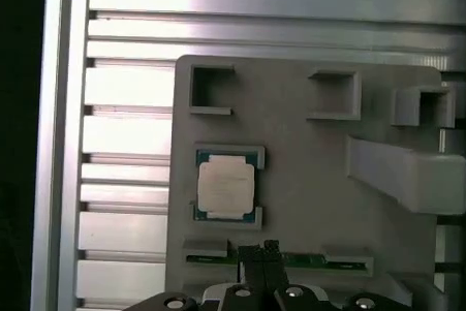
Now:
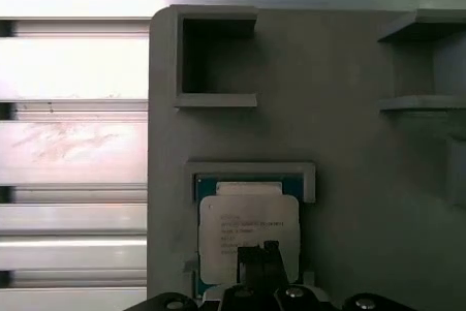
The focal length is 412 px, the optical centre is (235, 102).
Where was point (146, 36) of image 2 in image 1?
[172, 70]
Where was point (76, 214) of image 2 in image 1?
[129, 171]
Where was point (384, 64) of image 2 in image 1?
[310, 91]
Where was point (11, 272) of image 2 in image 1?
[91, 202]
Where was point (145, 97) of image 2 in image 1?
[170, 106]
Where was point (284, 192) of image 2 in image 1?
[246, 162]
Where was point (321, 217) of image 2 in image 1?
[269, 179]
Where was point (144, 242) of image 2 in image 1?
[167, 189]
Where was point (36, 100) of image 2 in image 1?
[107, 105]
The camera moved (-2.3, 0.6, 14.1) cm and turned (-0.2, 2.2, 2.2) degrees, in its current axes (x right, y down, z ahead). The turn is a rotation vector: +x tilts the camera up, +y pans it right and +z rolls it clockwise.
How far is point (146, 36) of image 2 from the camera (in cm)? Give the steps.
In image 1: (172, 70)
Lens distortion: small
Without the rotation = (172, 70) rotated by (0.2, -2.2, -2.2) degrees = (154, 71)
Parallax in y = 71 - 36 = 35 px
Pixels from centre = 71 - 102 = -31 px
Depth = (focal length × move down - pixels from centre × move ahead) / parallax = (412 × 0.6 - (-31) × 14.1) / 35 = (247.2 - (-437.1)) / 35 = 684.3 / 35 = 19.6 cm
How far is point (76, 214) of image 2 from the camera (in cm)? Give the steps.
In image 1: (129, 171)
Lens distortion: small
Without the rotation = (129, 171) rotated by (0.2, -2.2, -2.2) degrees = (115, 175)
Parallax in x = 115 - 76 = 39 px
Pixels from centre = 115 - 235 = -120 px
Depth = (focal length × move right - pixels from centre × move ahead) / parallax = (412 × (-2.3) - (-120) × 14.1) / 39 = (-947.6 - (-1692)) / 39 = 744.4 / 39 = 19.1 cm
